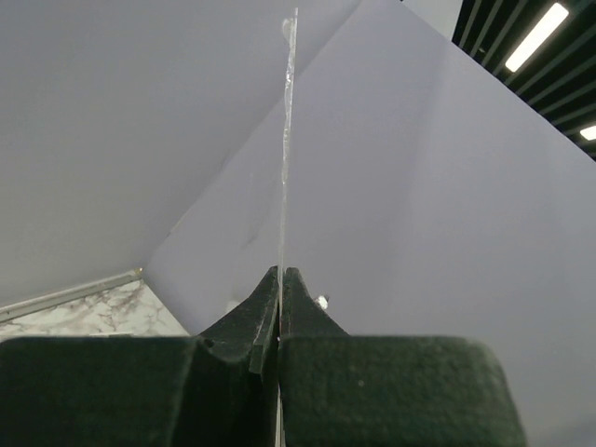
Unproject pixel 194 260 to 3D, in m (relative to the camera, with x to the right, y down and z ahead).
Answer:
(-0.295, 0.089, 1.005)

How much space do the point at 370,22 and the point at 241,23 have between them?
13.56 inches

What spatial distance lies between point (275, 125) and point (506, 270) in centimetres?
61.5

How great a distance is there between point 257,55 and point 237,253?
1.599ft

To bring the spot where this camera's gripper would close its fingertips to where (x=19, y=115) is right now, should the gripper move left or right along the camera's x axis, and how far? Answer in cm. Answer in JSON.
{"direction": "left", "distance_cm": 33.1}

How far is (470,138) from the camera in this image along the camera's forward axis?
75.4 cm

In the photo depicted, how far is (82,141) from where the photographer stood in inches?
21.07

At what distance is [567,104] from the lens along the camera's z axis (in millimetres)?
3797

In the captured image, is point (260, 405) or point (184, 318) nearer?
point (260, 405)

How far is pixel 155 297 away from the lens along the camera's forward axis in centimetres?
99.7

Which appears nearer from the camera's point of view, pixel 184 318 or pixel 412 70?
pixel 412 70

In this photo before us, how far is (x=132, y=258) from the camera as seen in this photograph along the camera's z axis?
971 mm

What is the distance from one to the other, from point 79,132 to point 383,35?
0.639m

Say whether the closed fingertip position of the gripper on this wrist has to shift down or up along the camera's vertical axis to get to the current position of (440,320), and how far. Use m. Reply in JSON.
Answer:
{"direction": "down", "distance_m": 0.187}

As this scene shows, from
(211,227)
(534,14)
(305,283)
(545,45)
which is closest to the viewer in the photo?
(305,283)

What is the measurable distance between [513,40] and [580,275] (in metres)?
3.804

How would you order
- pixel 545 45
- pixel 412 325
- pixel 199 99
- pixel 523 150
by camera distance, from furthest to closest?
1. pixel 545 45
2. pixel 412 325
3. pixel 523 150
4. pixel 199 99

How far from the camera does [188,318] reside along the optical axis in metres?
1.006

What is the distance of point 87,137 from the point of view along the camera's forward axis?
0.537m

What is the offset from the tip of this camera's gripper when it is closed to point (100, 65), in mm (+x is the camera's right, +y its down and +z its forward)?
(-252, -228, 316)

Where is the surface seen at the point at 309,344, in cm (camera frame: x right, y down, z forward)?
(0.1, 1.1, 3.4)

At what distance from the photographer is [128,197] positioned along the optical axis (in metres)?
0.738

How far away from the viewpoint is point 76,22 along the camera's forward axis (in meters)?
0.403

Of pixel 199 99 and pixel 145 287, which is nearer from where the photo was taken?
pixel 199 99

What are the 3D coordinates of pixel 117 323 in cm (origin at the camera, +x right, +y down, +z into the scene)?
(-42.9, 22.3, 84.7)

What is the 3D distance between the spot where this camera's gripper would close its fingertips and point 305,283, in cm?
76.5

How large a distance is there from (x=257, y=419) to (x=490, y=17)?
4.352 metres
